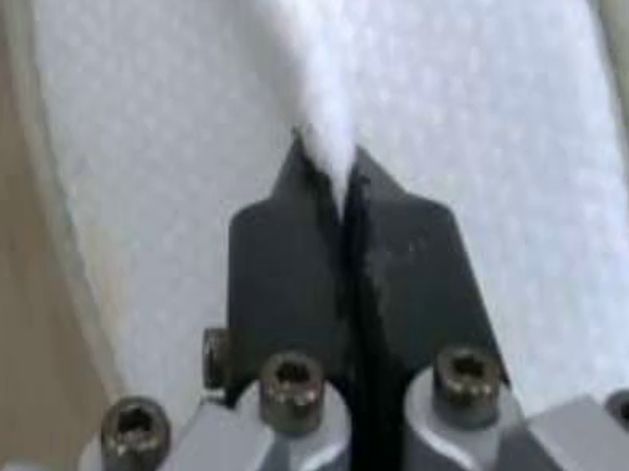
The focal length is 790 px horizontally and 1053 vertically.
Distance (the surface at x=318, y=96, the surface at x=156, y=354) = 57 mm.
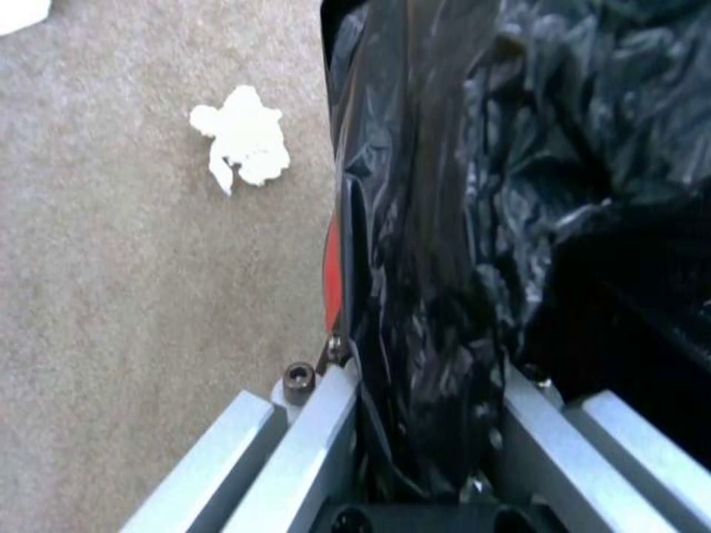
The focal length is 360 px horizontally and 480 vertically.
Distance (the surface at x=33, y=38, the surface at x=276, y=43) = 225 mm.
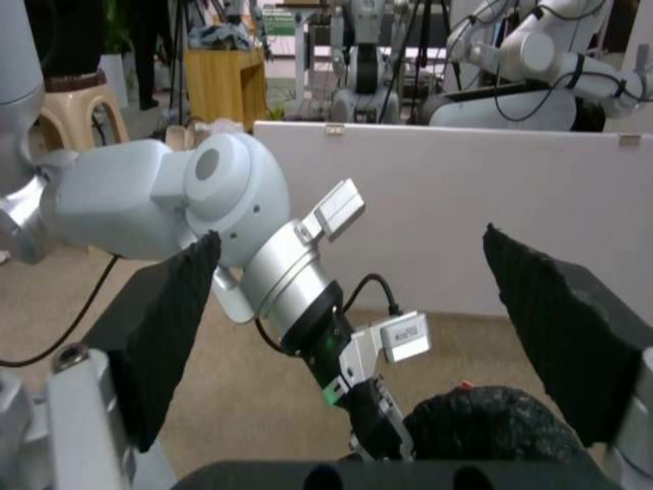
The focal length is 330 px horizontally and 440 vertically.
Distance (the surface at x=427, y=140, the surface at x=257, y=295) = 634 mm.
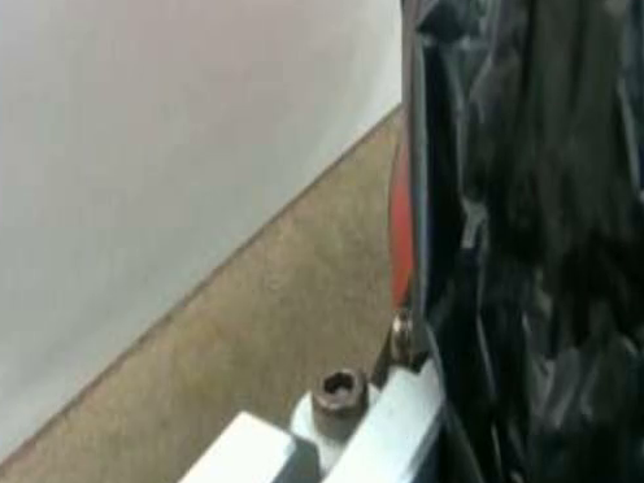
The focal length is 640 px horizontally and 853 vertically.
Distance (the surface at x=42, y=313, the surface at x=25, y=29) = 119 mm.
